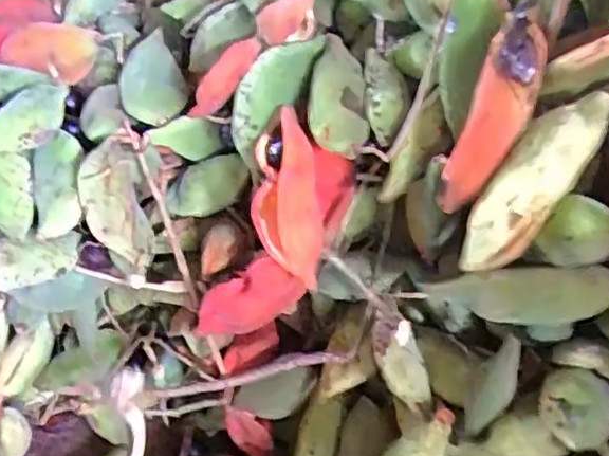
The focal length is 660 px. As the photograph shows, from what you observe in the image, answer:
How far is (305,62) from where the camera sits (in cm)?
43.2

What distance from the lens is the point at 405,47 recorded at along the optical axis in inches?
16.49

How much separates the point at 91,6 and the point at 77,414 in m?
0.345

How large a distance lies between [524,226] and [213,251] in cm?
20.6

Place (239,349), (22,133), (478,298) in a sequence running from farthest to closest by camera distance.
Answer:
1. (239,349)
2. (22,133)
3. (478,298)

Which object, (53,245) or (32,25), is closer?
(53,245)

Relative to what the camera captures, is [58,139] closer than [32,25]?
Yes

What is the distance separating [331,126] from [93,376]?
270mm

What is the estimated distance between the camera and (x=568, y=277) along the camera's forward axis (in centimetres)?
34.9

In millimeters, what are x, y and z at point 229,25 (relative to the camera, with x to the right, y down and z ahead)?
(-55, -148, 474)

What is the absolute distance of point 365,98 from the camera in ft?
1.316

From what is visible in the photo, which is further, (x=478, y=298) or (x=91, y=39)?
(x=91, y=39)

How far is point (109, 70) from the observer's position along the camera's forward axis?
1.765 ft

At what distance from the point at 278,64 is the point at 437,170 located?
0.437 feet

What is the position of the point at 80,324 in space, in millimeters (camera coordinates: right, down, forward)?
(-164, 71, 483)

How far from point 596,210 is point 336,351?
182mm

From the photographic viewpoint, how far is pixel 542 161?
0.324 meters

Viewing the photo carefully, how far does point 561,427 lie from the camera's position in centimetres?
35.2

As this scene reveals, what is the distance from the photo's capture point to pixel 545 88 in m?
0.354

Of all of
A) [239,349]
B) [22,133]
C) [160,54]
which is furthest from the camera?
[160,54]

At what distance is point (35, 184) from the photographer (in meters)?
0.436

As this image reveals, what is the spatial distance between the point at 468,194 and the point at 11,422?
1.253 ft

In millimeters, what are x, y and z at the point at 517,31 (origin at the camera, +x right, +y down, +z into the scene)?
(104, -96, 323)
